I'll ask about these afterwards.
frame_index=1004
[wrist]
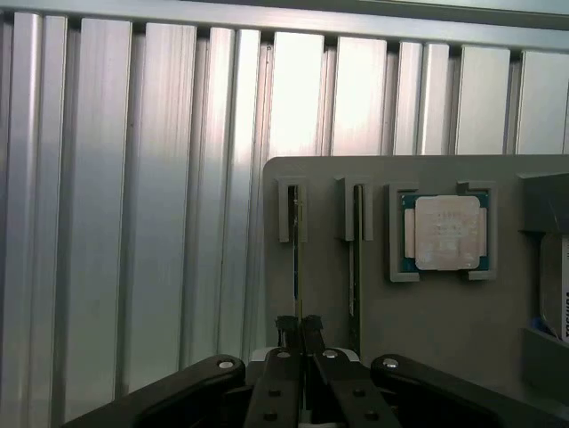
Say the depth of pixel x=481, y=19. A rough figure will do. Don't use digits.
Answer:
twenty-two centimetres
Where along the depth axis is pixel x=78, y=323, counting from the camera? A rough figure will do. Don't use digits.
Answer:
twenty-two centimetres
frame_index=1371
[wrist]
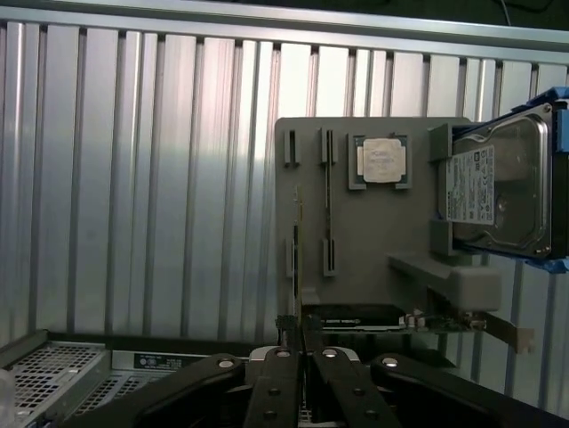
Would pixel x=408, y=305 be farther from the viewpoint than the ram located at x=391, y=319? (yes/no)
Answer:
yes
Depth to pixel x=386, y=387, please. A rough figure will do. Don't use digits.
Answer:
ten centimetres
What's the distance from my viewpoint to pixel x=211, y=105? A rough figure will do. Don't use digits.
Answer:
thirty-seven centimetres
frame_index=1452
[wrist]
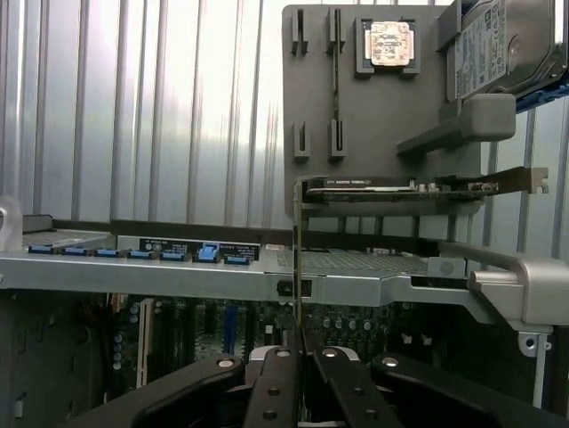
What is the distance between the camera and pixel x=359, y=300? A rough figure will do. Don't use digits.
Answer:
twenty centimetres
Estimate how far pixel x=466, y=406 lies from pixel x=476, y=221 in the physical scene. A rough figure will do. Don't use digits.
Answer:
thirty-five centimetres
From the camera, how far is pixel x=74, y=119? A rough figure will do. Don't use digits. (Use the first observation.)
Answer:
twenty-two centimetres
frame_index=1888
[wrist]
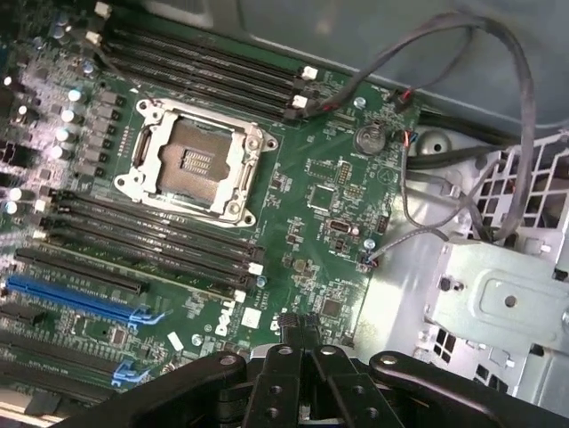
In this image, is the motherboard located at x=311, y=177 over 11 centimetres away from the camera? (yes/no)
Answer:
yes
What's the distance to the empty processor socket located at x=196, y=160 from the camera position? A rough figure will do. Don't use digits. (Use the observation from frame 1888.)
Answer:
twenty-five centimetres
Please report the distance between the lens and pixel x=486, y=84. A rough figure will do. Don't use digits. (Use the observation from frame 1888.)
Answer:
twenty-one centimetres
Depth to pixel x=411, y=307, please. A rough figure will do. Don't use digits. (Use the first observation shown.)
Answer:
twenty-one centimetres
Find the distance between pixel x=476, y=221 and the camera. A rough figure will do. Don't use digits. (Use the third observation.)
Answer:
thirty-eight centimetres
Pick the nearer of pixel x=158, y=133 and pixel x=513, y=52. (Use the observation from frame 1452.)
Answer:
pixel x=513, y=52
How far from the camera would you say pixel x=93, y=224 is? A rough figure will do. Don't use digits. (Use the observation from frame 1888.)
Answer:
twenty-five centimetres
